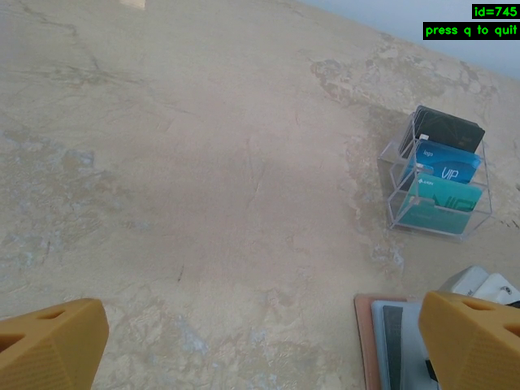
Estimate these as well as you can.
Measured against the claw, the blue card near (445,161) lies right.
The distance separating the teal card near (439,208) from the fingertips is 0.31 m.
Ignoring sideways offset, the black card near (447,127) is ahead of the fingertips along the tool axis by 0.28 m.
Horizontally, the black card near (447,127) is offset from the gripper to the right.
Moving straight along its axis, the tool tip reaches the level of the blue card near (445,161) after 0.26 m.
